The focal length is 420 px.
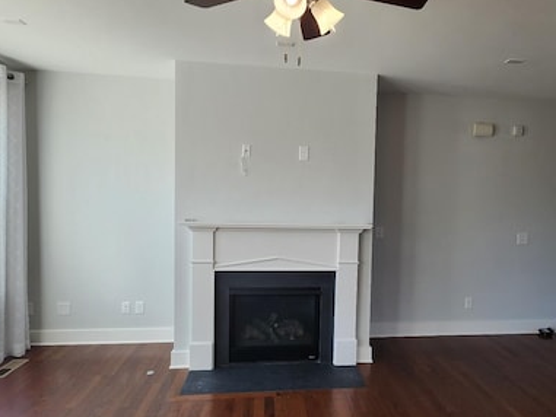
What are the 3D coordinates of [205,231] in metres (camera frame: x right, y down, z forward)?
(-0.56, 0.18, 3.39)

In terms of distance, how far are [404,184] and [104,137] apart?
287 centimetres

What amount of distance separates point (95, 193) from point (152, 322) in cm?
131

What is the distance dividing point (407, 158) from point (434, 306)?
156 cm

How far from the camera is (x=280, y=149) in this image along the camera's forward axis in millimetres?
3467

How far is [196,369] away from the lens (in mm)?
3426

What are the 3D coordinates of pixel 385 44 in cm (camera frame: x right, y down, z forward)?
(73, -110, 272)

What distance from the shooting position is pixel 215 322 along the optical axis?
11.4ft

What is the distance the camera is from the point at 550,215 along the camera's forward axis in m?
4.16

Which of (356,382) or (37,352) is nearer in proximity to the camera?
(356,382)

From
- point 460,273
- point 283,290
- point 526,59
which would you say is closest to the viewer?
point 526,59

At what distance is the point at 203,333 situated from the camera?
3443 millimetres

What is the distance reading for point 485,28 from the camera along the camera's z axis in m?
2.34

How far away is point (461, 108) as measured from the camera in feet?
13.4

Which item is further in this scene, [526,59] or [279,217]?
[279,217]

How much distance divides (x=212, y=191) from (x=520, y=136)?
10.4 ft

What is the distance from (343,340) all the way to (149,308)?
72.9 inches

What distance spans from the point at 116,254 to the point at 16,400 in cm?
135

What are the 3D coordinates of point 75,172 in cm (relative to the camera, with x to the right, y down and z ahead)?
(-181, -33, 400)

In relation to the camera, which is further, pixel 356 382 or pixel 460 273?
pixel 460 273

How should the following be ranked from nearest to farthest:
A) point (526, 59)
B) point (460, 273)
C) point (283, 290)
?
point (526, 59), point (283, 290), point (460, 273)

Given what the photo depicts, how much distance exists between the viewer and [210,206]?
3491 millimetres

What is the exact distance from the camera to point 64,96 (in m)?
3.95
